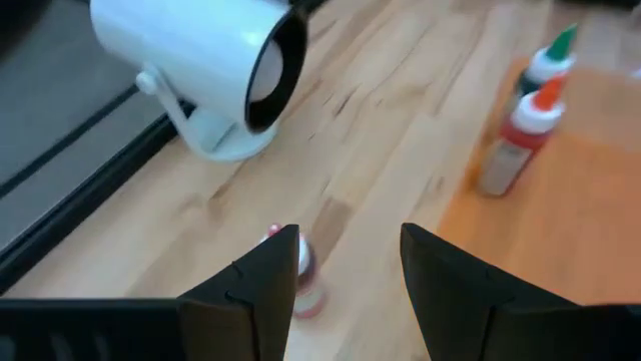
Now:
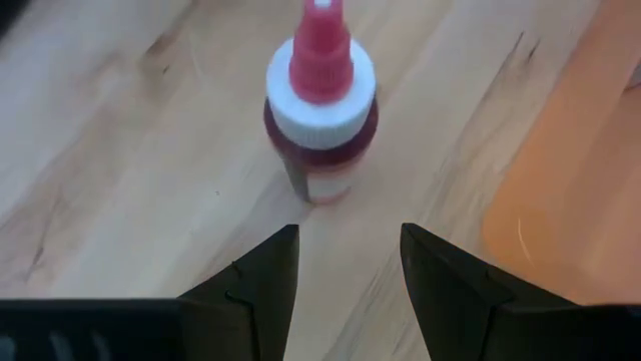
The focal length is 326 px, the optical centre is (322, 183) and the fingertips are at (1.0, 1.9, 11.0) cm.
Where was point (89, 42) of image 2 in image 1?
[179, 191]
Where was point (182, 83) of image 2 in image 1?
[232, 214]
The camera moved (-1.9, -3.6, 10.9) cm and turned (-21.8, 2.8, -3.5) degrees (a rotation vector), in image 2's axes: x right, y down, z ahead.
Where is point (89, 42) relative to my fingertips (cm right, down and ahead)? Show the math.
In image 1: (179, 191)
Lens distortion: small
With the camera's turn undone = (179, 191) rotated by (21.8, -2.8, 3.5) degrees = (152, 50)
Parallax in x = 152 − 89 = 63 px
Pixels from centre = 152 − 322 = -170 px
Depth = (focal length × move right − pixels from centre × move ahead) / parallax = (326 × (-1.9) − (-170) × 10.9) / 63 = (-619.4 − (-1853)) / 63 = 1233.6 / 63 = 19.6 cm
Right of the camera ≈ -14.3 cm
Down from the camera ≈ -8.6 cm
Offset = (right, down, depth) − fingertips = (-14.3, -8.6, 19.6) − (1.0, 1.9, 11.0) = (-15.3, -10.5, 8.6) cm
Would closing now pinch that exact spot? no
